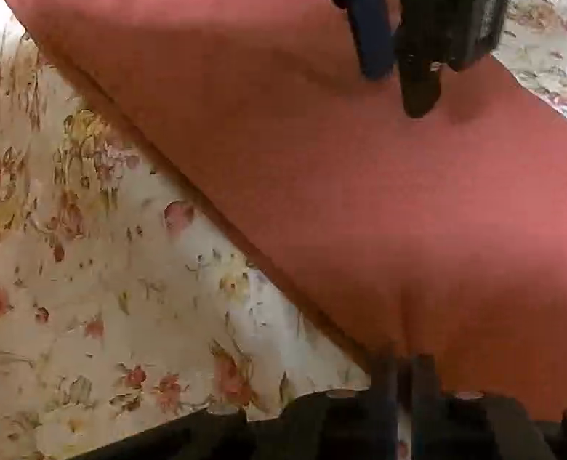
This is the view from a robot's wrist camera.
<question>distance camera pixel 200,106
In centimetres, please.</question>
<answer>23.2 centimetres</answer>
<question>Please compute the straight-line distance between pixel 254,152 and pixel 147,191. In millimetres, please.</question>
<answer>46 millimetres</answer>
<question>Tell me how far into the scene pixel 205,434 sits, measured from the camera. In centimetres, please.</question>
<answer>8.1 centimetres</answer>
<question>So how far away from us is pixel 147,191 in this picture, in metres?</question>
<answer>0.212 metres</answer>
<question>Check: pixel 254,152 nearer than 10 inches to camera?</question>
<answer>yep</answer>
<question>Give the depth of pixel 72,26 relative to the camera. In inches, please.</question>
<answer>10.6 inches</answer>
